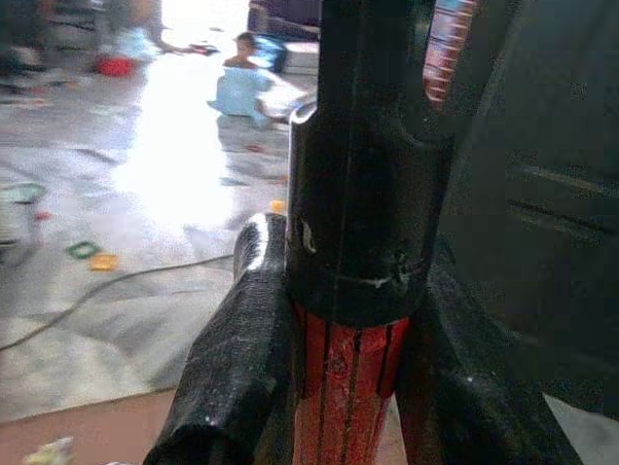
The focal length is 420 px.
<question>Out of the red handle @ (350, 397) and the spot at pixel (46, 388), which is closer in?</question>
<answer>red handle @ (350, 397)</answer>
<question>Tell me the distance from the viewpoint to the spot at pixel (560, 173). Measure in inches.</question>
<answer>33.1</answer>
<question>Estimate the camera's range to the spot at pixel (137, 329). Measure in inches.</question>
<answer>42.5</answer>
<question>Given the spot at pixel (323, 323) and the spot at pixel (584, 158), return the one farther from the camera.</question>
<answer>spot at pixel (584, 158)</answer>
